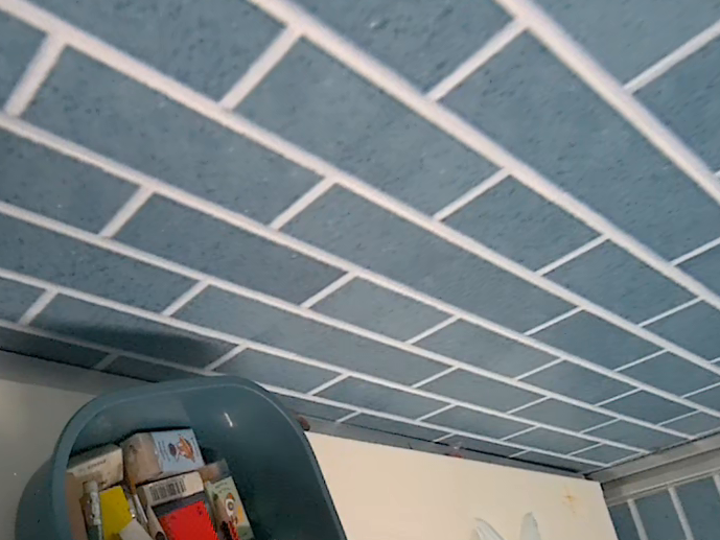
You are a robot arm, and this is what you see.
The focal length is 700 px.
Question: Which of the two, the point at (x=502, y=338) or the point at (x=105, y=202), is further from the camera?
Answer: The point at (x=502, y=338)

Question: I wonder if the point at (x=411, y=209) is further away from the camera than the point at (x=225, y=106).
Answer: Yes

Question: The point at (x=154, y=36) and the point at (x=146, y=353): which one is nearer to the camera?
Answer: The point at (x=154, y=36)

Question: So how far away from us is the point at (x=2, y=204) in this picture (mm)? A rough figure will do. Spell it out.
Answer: Two hundred forty-eight millimetres

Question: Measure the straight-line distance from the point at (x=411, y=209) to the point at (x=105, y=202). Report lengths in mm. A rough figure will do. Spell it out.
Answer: One hundred thirty-three millimetres

